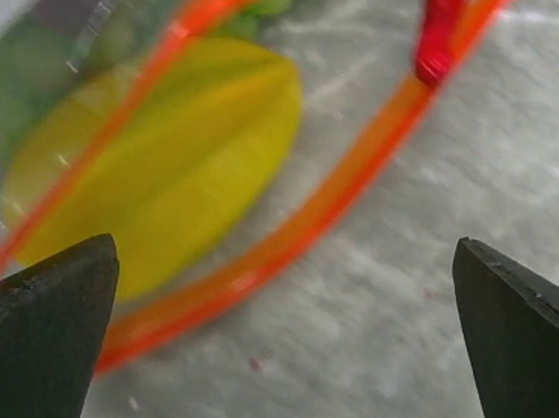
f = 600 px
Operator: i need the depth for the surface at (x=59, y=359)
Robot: roughly 12.0 centimetres
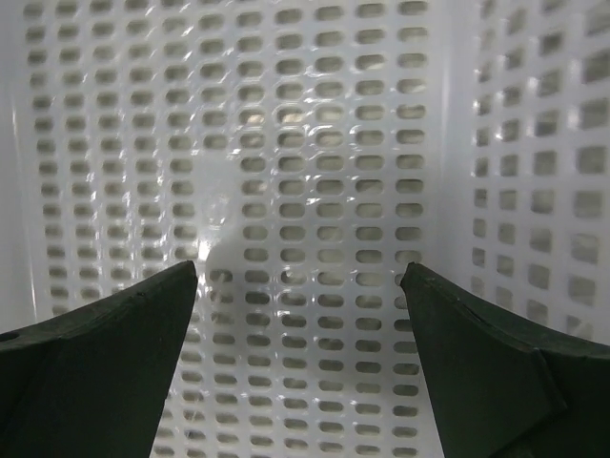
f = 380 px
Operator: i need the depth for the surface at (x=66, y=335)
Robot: roughly 7.8 centimetres
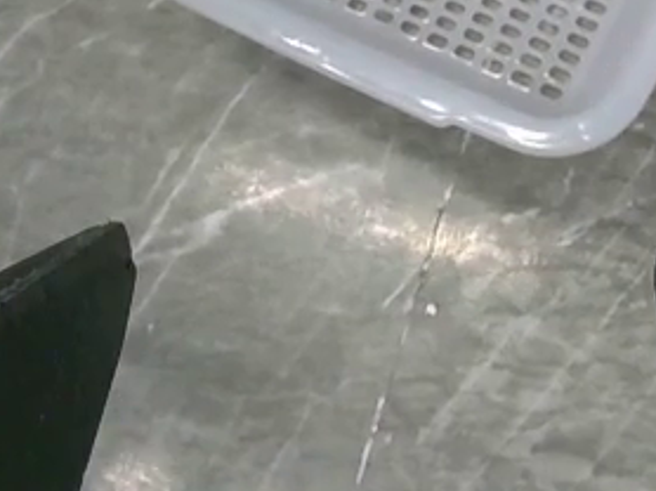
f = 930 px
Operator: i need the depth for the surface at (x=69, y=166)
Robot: roughly 51.2 centimetres
